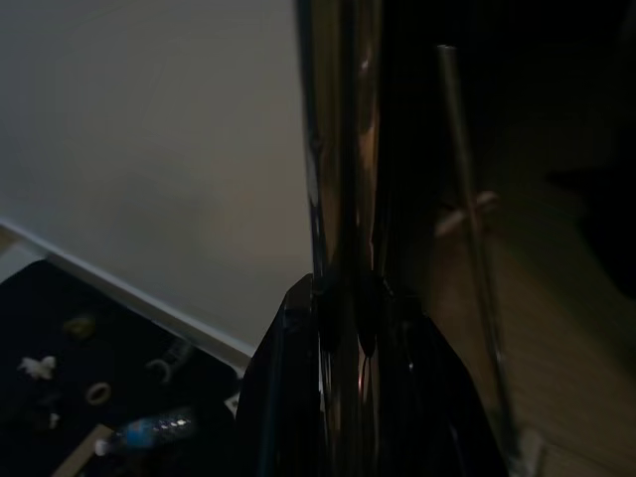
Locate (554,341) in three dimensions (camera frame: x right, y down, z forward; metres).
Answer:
(0.525, 0.218, 0.890)

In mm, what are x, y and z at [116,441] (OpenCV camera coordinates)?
(-383, 377, 761)

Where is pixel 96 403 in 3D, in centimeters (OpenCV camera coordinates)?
(-46.4, 33.7, 83.9)

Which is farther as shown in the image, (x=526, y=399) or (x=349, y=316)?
(x=526, y=399)

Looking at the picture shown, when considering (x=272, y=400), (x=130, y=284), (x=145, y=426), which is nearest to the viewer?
(x=272, y=400)

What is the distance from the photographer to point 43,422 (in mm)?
811

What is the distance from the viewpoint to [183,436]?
30.51 inches

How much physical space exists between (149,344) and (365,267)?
37.46 inches

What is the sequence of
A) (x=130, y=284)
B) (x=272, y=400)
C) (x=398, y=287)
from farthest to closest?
(x=130, y=284)
(x=398, y=287)
(x=272, y=400)

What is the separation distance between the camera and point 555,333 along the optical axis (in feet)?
2.953

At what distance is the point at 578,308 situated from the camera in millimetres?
940

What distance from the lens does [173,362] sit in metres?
0.883

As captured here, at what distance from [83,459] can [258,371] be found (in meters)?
0.904

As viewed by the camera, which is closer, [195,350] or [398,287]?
[398,287]

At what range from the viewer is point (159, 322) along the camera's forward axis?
963 mm

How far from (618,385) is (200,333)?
88.8 centimetres

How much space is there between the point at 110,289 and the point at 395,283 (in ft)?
3.561

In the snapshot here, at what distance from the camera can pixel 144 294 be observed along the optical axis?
37.08 inches

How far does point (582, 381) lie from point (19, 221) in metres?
1.470

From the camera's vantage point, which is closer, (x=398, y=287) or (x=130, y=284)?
(x=398, y=287)

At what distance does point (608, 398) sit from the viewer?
813mm

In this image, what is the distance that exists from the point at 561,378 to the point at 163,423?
817mm

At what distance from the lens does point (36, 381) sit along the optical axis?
88.4 cm
